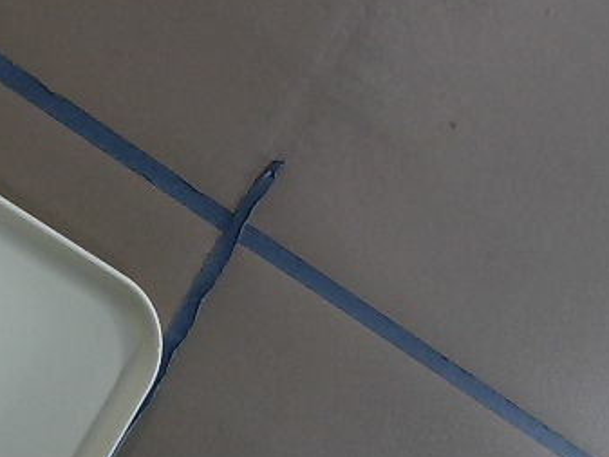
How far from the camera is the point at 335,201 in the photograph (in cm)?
41.1

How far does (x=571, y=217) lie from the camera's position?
487mm

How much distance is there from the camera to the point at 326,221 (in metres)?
0.41

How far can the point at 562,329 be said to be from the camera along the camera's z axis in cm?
48.3

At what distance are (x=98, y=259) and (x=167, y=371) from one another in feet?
0.19

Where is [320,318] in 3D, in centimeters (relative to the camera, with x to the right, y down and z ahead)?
(0.8, 4.4, 40.7)

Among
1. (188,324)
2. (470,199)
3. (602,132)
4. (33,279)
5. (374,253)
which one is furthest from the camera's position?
(602,132)

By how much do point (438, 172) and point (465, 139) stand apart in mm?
25

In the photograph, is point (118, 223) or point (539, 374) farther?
point (539, 374)

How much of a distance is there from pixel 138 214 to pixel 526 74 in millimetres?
235

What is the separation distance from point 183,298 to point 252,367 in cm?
4.7

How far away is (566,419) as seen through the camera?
1.590 feet

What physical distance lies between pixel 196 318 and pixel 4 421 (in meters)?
0.09

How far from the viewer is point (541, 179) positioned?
0.48m

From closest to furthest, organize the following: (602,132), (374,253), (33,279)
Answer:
(33,279) → (374,253) → (602,132)

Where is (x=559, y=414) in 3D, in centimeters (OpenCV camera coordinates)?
(14.2, 10.5, 48.2)

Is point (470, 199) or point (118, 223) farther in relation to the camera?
point (470, 199)

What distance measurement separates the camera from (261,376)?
1.283ft

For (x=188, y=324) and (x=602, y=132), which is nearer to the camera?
(x=188, y=324)

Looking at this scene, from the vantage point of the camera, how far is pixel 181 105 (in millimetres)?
373

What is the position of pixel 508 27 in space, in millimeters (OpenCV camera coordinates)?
(110, -108, 466)

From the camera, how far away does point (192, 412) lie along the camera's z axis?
1.227 feet

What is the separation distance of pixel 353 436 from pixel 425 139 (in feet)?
0.51
